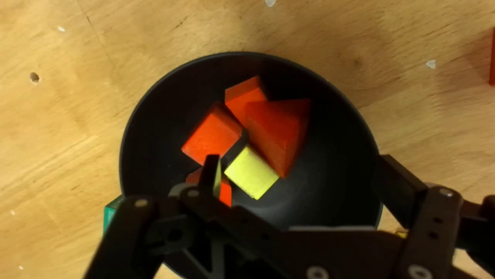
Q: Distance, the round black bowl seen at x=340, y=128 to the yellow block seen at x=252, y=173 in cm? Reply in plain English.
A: About 7.1 cm.
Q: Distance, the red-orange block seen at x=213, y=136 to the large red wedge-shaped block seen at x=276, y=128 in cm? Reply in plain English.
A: About 4.7 cm.
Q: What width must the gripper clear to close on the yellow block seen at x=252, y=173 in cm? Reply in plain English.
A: That'd be about 3.6 cm.
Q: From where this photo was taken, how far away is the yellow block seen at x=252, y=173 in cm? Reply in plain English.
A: 21.3 cm or so.
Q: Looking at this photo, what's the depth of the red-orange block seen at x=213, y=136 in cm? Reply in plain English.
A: Close to 20.5 cm.
